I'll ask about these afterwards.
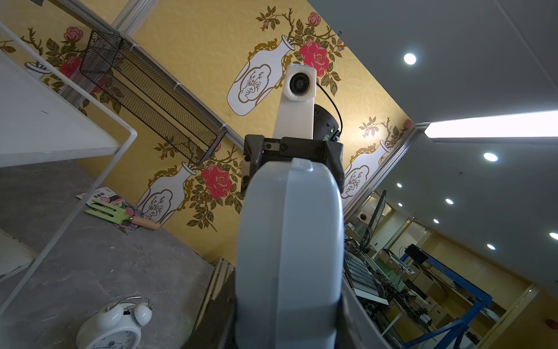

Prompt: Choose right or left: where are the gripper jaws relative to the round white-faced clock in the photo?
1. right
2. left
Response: 1

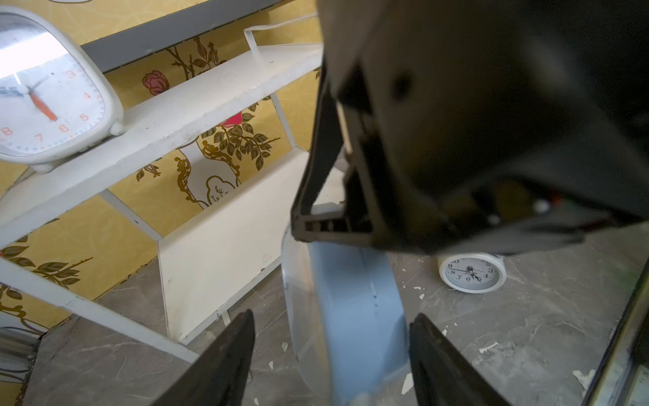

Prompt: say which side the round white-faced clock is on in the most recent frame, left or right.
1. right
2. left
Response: 1

